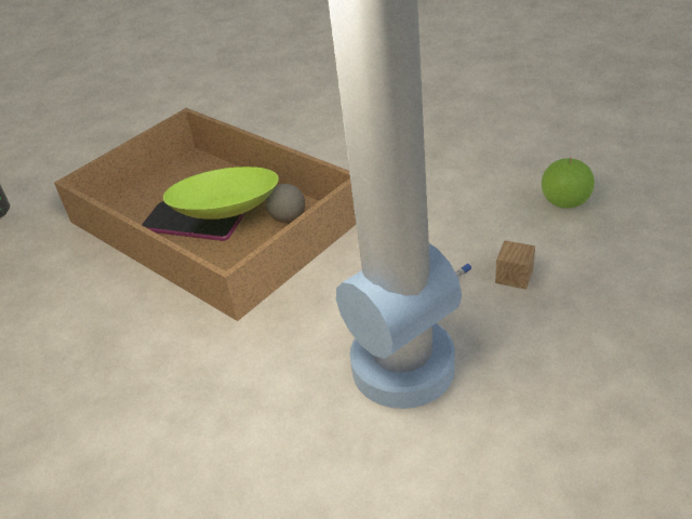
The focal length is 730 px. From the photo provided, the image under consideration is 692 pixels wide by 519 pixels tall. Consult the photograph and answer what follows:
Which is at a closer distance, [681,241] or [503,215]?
[681,241]

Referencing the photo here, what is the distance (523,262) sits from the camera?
91.0 cm

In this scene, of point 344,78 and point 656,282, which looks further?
point 656,282

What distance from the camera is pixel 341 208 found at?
3.354 feet

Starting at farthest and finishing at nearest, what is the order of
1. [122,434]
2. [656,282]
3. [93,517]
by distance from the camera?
1. [656,282]
2. [122,434]
3. [93,517]

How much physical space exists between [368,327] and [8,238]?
66.4 cm

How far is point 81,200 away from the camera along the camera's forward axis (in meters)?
1.06

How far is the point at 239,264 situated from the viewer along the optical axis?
905 mm

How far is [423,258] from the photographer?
0.71 metres

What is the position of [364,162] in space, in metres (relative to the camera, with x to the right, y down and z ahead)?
(0.016, -0.084, 0.636)

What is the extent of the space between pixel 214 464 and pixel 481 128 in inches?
28.96

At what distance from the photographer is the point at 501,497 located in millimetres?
714

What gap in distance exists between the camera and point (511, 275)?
925 mm

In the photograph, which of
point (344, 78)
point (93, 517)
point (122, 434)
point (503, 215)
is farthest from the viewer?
point (503, 215)

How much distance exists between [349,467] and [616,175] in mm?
628

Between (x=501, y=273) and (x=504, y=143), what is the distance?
1.120 feet

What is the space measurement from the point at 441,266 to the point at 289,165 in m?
0.44

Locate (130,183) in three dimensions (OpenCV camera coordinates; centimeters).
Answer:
(-35.1, -12.4, 119.1)

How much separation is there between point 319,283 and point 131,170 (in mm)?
413

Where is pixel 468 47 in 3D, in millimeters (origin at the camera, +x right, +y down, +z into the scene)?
(247, -428, 1477)

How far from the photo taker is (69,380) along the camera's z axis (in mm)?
887

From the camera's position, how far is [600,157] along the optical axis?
113.8 cm
